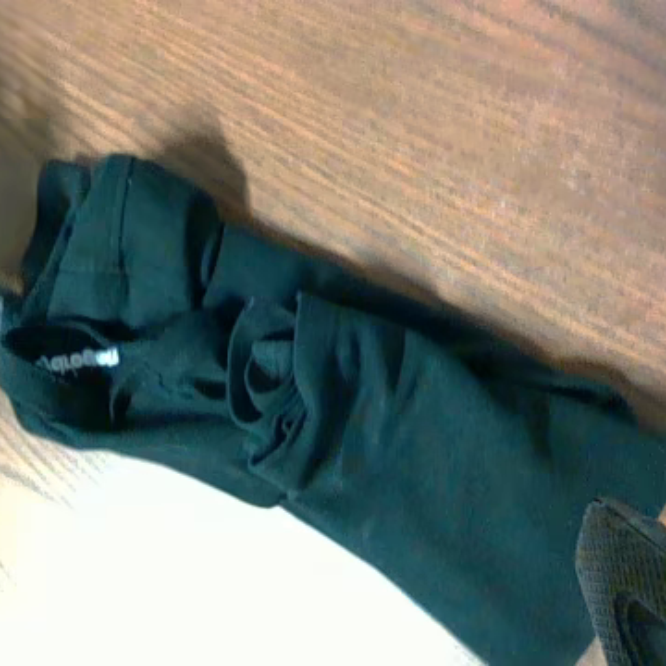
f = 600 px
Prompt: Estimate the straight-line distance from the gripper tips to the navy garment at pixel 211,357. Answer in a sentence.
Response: The gap is 0.214 metres.

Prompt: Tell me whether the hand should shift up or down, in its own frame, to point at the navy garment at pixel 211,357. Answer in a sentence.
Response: Shift down.

